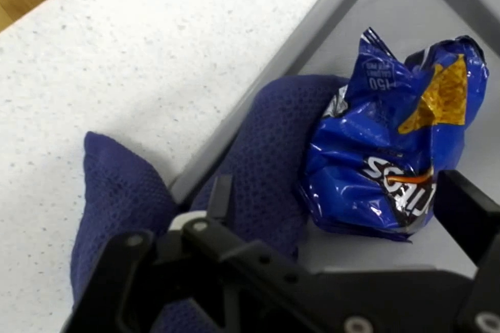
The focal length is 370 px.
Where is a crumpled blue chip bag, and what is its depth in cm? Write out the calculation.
Pixel: (384, 144)
Edges: (348, 232), (428, 49)
Apparent size = sqrt((428 - 348)^2 + (232 - 49)^2) = 200 px
Real size ≈ 11.1 cm
Depth = focal length * real size / apparent size = 370 * 11.1 / 200 = 20.5 cm
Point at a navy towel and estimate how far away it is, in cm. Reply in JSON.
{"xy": [267, 155], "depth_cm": 20.6}
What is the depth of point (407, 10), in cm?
23.6
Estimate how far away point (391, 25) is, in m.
0.238
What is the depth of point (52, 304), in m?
0.293
